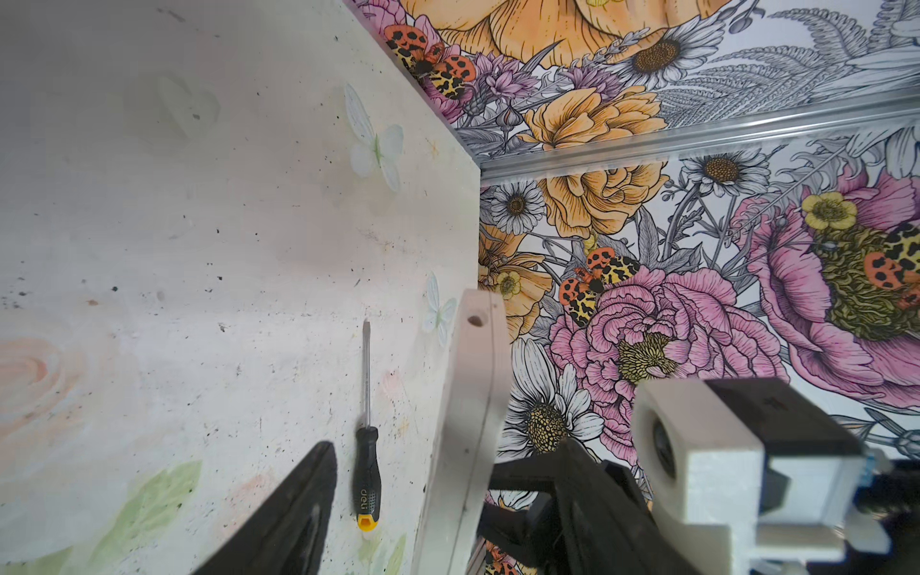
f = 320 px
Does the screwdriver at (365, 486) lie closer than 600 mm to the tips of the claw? Yes.
